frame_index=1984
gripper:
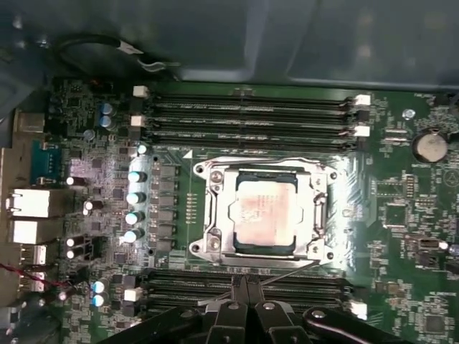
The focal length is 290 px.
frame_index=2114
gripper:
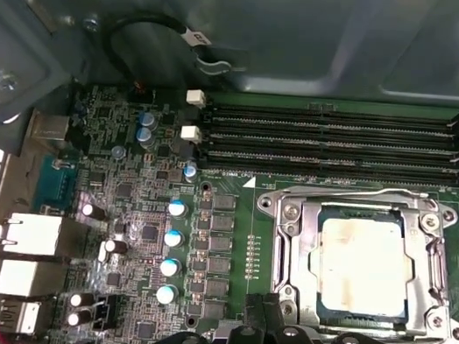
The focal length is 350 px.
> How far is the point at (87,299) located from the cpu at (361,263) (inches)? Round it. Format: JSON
{"estimate_in": 5}
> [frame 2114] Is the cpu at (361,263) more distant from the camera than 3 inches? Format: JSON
{"estimate": true}
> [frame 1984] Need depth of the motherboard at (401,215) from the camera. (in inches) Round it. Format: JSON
{"estimate_in": 8}
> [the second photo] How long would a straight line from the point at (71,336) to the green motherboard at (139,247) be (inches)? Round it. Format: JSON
{"estimate_in": 2}
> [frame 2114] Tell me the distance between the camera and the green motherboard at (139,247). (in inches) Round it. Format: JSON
{"estimate_in": 7}
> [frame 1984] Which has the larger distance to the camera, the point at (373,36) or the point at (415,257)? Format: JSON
{"estimate": "point at (415,257)"}
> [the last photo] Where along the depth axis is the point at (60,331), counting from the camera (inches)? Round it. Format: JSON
{"estimate_in": 7}
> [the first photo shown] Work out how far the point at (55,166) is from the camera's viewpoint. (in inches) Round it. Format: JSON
{"estimate_in": 8}
